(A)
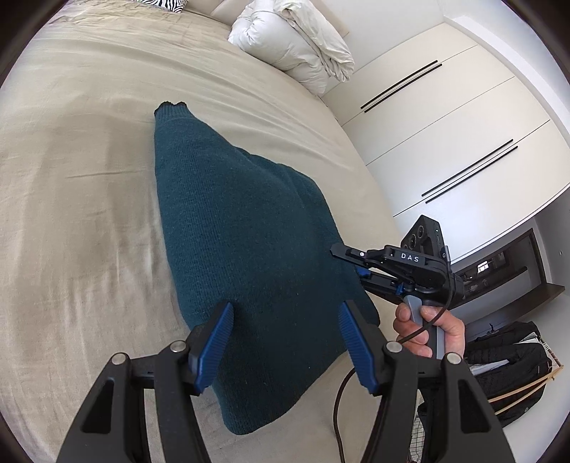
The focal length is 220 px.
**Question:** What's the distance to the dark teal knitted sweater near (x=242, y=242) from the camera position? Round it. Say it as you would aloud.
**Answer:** Seventeen centimetres

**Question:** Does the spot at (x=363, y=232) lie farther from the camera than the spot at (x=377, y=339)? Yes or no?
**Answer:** Yes

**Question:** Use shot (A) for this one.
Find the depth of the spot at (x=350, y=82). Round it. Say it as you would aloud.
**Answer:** One hundred seventy-six centimetres

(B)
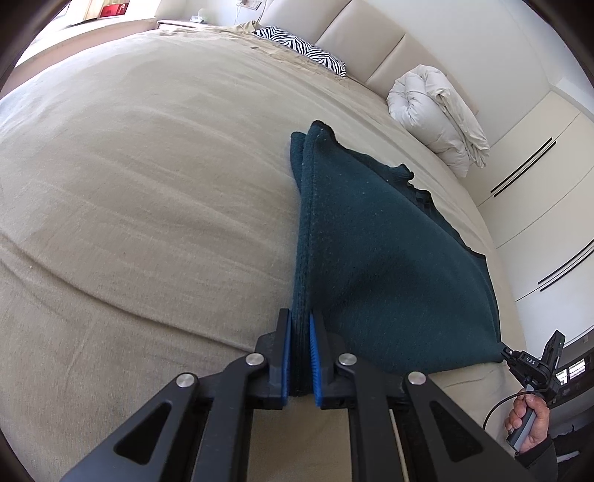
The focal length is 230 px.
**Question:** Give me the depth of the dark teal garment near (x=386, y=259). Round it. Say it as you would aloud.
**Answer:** Nineteen centimetres

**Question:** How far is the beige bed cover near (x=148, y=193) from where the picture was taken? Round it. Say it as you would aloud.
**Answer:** Eleven centimetres

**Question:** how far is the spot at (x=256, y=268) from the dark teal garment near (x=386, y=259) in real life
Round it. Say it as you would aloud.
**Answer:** Twelve centimetres

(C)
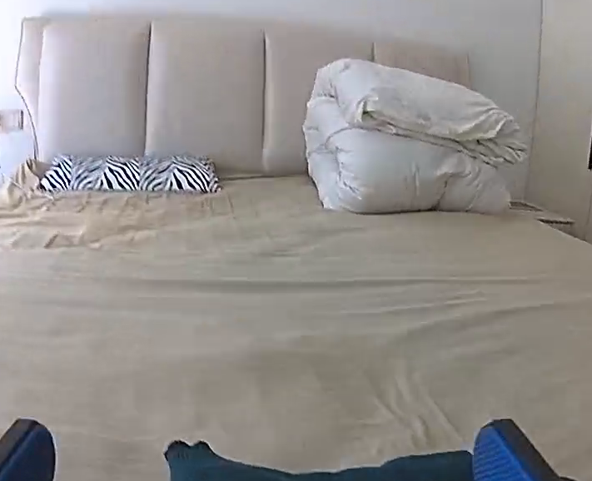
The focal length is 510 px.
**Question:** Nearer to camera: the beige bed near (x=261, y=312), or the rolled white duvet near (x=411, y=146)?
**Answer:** The beige bed

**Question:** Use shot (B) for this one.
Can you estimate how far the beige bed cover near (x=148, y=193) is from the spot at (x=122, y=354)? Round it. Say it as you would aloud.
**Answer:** Nine centimetres

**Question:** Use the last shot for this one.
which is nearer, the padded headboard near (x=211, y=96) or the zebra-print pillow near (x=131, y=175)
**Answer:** The zebra-print pillow

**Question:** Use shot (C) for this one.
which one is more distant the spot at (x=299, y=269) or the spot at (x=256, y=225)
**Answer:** The spot at (x=256, y=225)

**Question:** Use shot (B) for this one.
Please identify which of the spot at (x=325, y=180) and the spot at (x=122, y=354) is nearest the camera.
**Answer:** The spot at (x=122, y=354)

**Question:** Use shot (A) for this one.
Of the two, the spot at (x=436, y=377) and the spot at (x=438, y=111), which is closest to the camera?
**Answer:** The spot at (x=436, y=377)

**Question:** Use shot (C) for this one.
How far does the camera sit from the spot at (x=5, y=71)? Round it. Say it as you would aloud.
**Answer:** One hundred eighty-one centimetres

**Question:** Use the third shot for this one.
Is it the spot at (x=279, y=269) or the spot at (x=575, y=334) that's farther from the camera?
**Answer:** The spot at (x=279, y=269)

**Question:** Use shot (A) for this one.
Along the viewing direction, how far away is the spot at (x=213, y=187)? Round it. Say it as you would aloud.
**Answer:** Sixteen centimetres

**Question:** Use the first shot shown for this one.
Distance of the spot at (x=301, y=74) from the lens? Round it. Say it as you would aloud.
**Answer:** Eighty-eight centimetres

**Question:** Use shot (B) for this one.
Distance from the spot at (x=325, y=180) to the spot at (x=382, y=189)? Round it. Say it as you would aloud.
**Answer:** Nine centimetres

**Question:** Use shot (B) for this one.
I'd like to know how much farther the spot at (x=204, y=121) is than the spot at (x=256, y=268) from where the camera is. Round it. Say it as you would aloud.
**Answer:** Four centimetres

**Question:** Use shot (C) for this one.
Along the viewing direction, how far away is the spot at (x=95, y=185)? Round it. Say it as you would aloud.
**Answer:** One hundred fifty-six centimetres

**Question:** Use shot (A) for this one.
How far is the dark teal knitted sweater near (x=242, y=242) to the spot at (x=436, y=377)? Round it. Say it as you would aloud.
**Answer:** Fifteen centimetres

